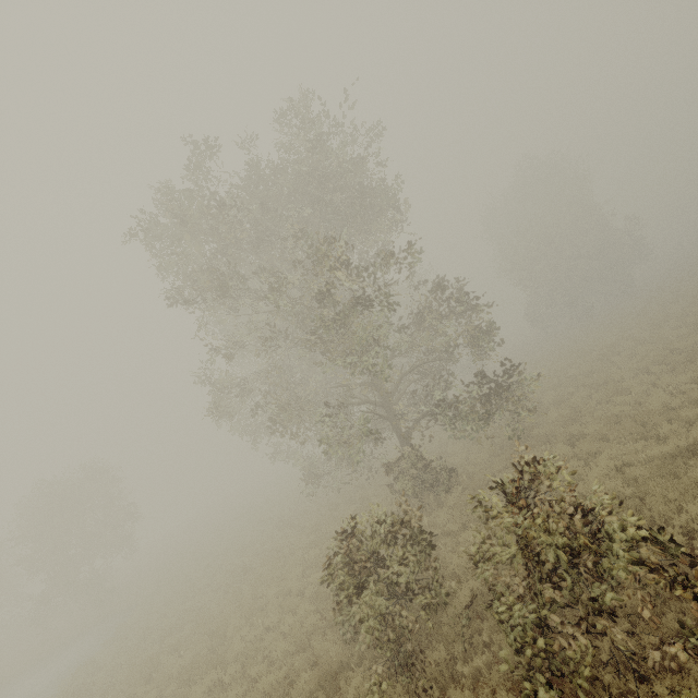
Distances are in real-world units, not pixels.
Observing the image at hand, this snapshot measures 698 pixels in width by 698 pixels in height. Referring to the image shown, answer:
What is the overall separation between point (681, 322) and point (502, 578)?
20637 mm

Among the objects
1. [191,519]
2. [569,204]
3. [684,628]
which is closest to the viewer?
[684,628]

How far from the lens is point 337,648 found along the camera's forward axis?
28.0ft

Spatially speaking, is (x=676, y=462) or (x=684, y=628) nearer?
(x=684, y=628)

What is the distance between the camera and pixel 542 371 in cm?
2473

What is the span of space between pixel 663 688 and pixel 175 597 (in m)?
22.3

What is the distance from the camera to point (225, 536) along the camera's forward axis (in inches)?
1126

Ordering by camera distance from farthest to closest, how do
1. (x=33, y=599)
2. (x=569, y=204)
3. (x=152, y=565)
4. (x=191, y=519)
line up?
(x=191, y=519) → (x=569, y=204) → (x=152, y=565) → (x=33, y=599)

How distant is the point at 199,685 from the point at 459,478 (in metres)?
10.4

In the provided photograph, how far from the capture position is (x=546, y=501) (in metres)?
4.95

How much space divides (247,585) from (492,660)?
1295cm

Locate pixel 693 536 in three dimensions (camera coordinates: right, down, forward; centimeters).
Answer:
(646, 351, 655)

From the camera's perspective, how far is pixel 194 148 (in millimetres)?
13453

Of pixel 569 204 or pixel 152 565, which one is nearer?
pixel 152 565

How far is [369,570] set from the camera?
7.31 metres

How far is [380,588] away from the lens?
272 inches

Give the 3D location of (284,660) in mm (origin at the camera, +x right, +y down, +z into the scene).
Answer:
(-1701, 8162, 9148)

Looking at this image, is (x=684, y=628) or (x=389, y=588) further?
(x=389, y=588)

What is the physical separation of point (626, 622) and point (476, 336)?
11.2m

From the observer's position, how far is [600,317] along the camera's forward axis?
30.8m
